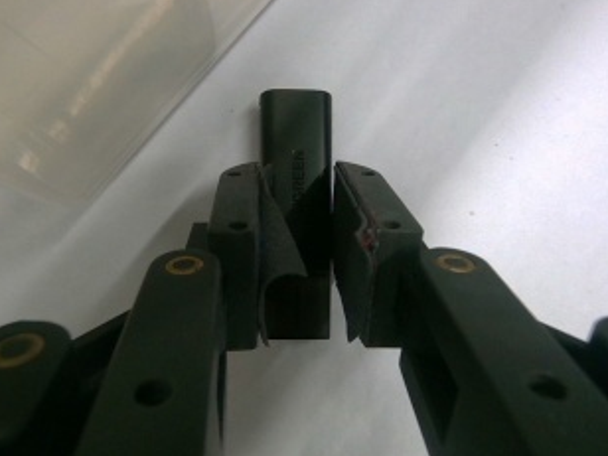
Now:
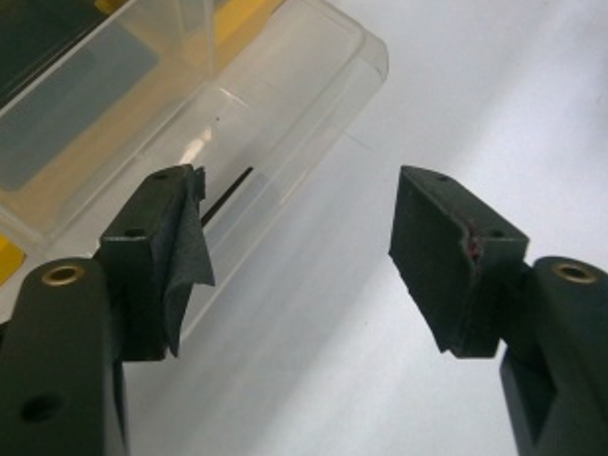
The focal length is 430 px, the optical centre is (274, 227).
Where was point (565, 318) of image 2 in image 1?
on the gripper
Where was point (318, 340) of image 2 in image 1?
hidden
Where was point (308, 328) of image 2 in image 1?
hidden
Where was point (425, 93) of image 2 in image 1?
out of view
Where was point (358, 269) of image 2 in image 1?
[460, 113]
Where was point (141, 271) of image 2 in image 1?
on the gripper
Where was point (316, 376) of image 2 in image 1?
hidden
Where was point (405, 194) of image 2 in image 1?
on the gripper
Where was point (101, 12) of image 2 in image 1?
out of view
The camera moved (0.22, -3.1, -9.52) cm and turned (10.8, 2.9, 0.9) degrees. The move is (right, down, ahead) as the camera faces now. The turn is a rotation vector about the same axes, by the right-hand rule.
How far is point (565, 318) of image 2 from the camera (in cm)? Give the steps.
Same point in image 1: it moves with the camera, so can't triangulate
Estimated depth ≈ 6.5 cm
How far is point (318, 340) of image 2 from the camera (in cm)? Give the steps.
Same point in image 1: hidden, so can't triangulate
Estimated depth ≈ 20.6 cm
